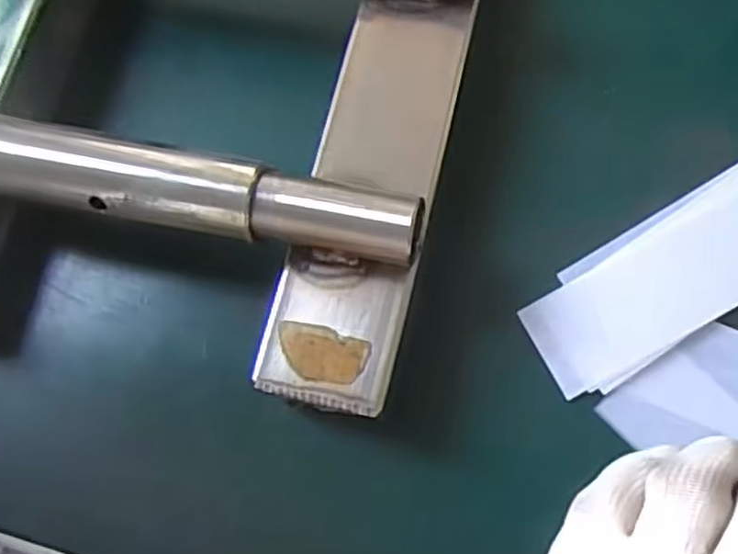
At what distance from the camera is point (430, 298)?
0.227m

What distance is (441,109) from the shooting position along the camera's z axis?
218 millimetres

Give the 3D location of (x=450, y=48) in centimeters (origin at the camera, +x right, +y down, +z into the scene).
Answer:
(2.7, -7.2, 22.4)

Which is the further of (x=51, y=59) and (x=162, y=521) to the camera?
(x=51, y=59)

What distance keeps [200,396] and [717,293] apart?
168 millimetres

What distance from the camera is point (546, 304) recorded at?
220 millimetres

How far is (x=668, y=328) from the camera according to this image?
21.1 centimetres

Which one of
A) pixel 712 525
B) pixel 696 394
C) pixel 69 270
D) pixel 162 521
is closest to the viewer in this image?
pixel 712 525

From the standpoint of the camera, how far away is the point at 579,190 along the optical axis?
9.41 inches

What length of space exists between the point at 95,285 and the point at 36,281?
0.072 feet

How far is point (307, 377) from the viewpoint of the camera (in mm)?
203

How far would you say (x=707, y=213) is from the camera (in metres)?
0.217

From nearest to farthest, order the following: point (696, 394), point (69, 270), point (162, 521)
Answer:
point (696, 394)
point (162, 521)
point (69, 270)

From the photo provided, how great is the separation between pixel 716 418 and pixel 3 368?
0.751 feet

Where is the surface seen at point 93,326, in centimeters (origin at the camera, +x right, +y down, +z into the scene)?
(-8.7, 1.6, 24.6)

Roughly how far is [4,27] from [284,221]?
0.453ft

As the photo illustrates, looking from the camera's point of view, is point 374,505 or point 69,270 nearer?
point 374,505

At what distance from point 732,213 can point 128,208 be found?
0.183 metres

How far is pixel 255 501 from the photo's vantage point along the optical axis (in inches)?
8.92

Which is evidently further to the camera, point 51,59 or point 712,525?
point 51,59

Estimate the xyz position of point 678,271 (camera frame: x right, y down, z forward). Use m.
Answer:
(0.100, -0.002, 0.214)

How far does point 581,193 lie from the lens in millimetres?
239
